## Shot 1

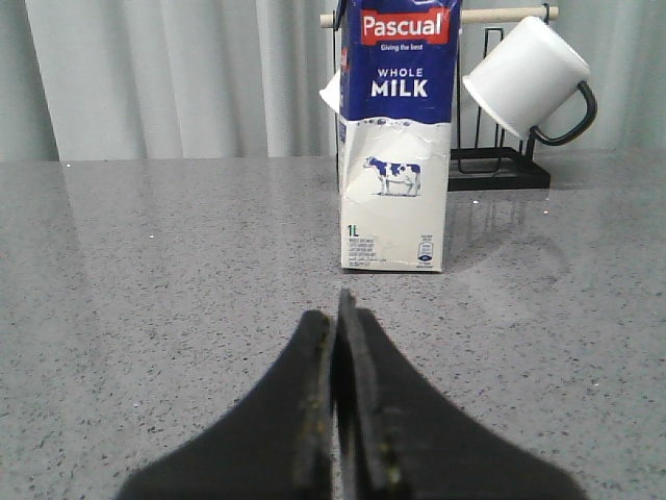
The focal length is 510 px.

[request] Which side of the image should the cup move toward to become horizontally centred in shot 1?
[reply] Left.
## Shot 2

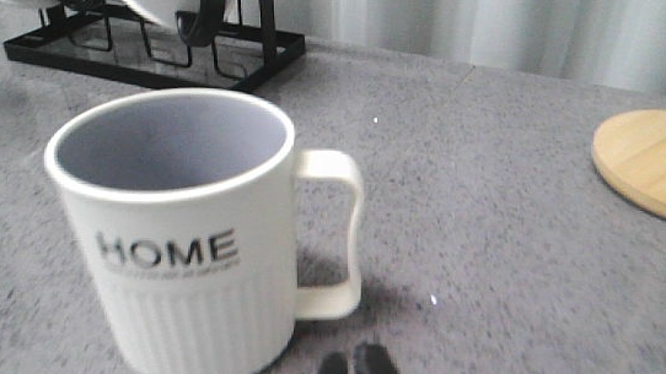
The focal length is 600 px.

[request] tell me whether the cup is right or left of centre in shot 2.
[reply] Left.
